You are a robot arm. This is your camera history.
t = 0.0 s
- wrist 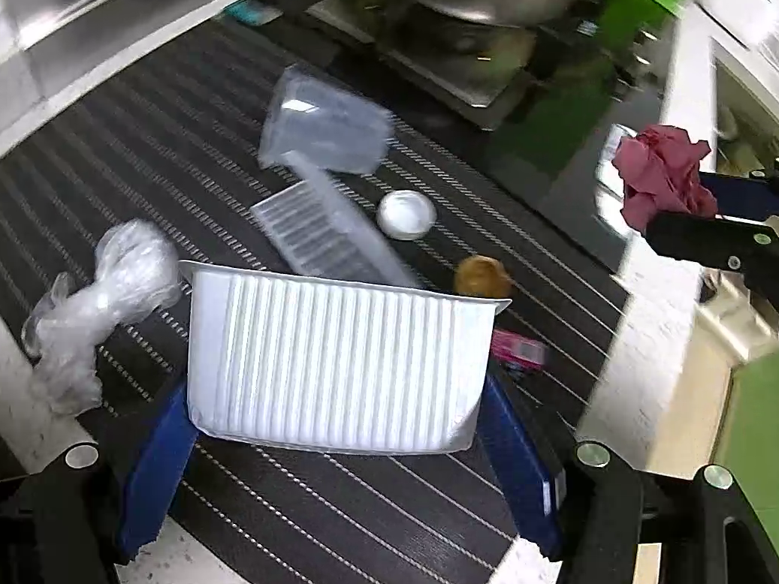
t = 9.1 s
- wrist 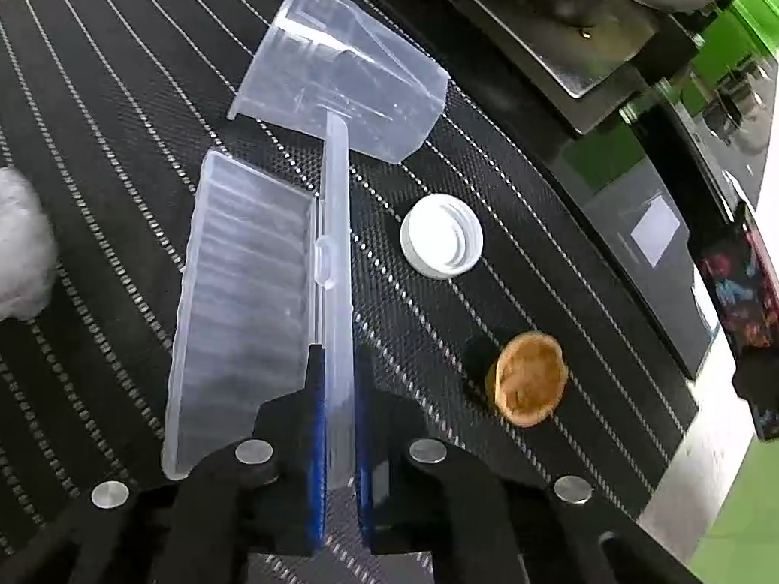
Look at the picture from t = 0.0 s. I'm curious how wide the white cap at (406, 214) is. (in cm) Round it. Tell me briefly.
4cm, roughly.
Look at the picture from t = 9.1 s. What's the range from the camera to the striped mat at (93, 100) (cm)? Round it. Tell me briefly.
The depth is 18cm.
